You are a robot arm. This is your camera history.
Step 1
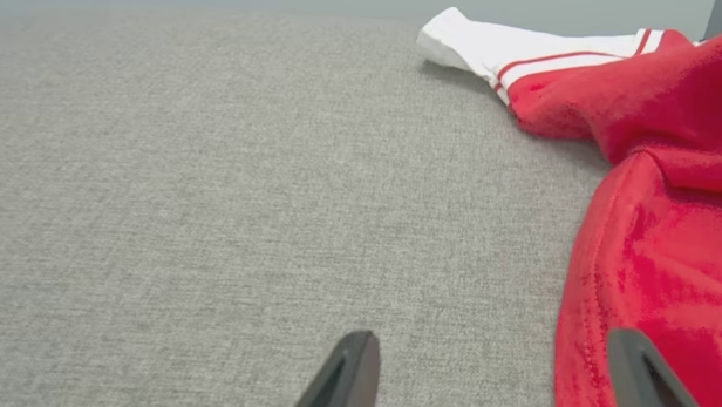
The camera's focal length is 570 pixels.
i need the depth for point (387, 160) about 0.245m
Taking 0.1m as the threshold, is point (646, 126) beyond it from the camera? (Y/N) Y
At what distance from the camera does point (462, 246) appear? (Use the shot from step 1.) about 0.197m
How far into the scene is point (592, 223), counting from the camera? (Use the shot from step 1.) about 0.186m
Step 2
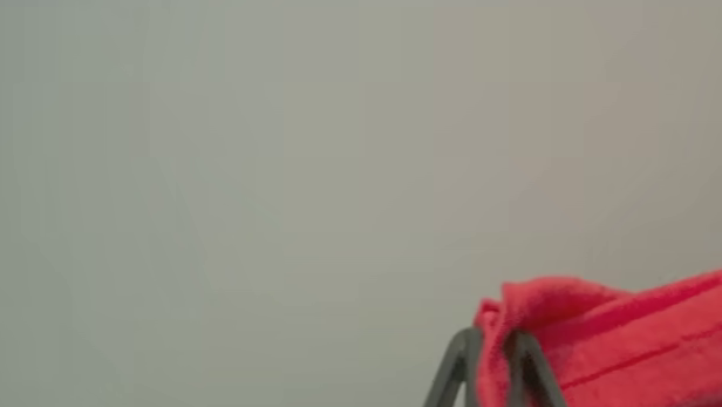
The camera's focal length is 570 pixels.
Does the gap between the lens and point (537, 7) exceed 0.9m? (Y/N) N
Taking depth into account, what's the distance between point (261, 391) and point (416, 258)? about 0.182m
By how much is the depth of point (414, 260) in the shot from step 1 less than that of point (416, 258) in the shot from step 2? 0.247m
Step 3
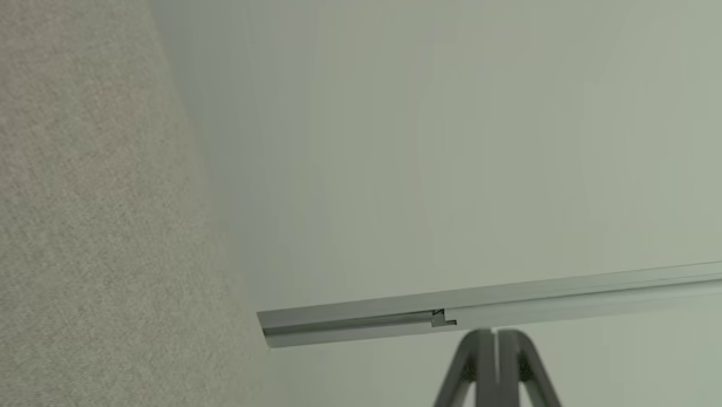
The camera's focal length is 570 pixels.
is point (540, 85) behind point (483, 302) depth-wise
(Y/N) N
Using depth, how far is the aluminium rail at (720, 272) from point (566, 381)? about 0.261m
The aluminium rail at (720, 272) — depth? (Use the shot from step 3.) about 0.666m
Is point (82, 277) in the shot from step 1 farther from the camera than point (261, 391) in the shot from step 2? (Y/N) N
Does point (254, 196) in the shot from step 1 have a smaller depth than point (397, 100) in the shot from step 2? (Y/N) Y
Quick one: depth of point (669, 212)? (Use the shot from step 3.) about 0.651m
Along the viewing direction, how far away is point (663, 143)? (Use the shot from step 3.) about 0.622m
